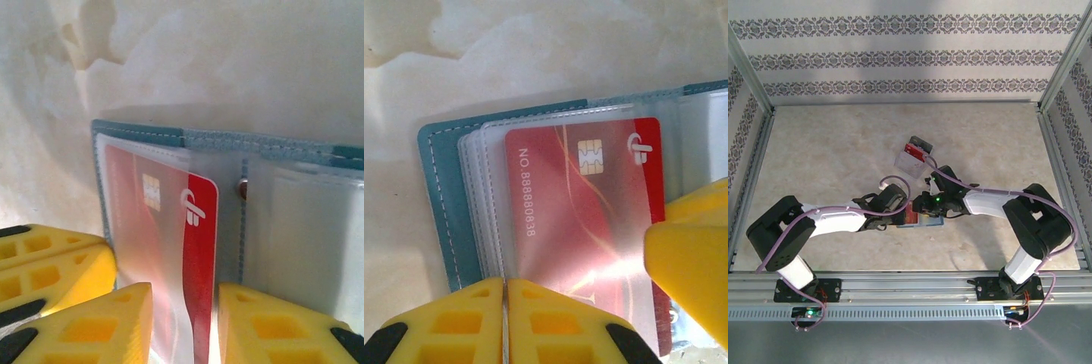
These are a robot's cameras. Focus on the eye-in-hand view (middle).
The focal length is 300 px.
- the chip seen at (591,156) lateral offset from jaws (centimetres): right: 2.6
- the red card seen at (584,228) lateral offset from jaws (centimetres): right: 2.5
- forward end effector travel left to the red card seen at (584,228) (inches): 0.4
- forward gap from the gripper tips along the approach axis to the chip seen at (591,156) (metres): 0.019
